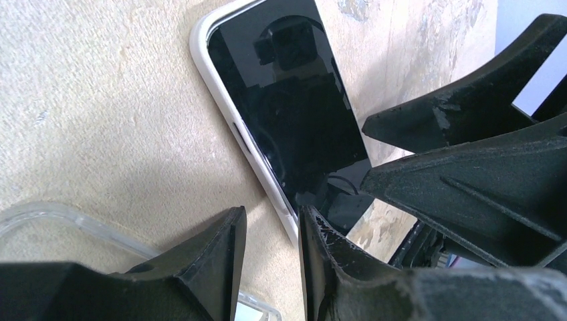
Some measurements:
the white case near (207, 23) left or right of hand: left
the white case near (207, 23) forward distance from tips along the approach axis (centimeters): 4
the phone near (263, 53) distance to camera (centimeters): 13
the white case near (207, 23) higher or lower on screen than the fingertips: higher
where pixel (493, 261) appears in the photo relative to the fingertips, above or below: below
